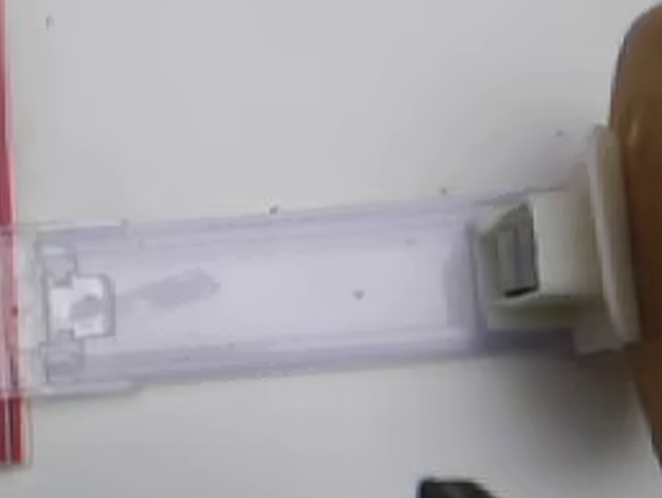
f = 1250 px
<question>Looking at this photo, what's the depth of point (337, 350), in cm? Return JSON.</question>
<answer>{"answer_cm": 28.3}</answer>
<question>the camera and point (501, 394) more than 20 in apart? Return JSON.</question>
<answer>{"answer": false}</answer>
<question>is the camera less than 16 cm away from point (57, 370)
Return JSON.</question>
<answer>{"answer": false}</answer>
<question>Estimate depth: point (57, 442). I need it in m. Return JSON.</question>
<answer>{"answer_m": 0.273}</answer>
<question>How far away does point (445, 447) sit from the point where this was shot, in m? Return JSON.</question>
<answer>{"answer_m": 0.282}</answer>
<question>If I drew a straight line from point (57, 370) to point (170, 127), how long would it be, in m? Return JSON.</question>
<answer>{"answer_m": 0.061}</answer>
